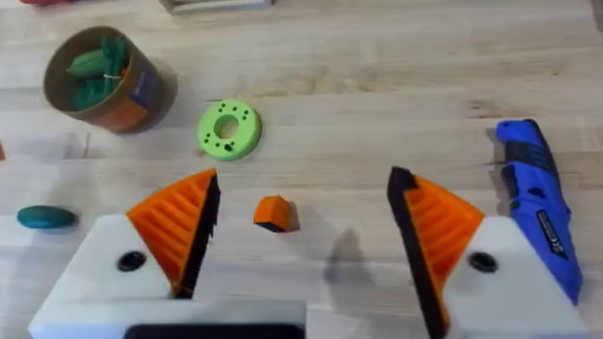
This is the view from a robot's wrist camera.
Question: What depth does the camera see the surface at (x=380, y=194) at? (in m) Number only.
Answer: 0.460

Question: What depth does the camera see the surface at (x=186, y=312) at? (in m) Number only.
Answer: 0.124

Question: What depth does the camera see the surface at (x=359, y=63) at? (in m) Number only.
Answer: 0.517

